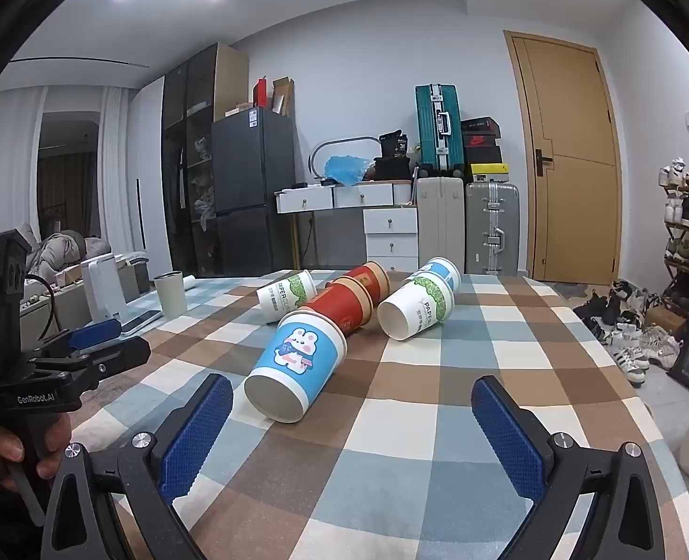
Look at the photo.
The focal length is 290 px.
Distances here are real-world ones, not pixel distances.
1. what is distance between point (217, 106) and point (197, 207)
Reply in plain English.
Somewhere around 1.15 m.
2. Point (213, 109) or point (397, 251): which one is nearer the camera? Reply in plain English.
It looks like point (397, 251) is nearer.
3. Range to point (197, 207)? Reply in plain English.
It's roughly 2.91 m from the lens.
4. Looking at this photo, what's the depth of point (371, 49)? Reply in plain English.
Estimated at 2.16 m.
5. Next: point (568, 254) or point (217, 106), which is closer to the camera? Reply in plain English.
It looks like point (568, 254) is nearer.
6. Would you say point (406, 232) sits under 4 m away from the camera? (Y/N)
Y
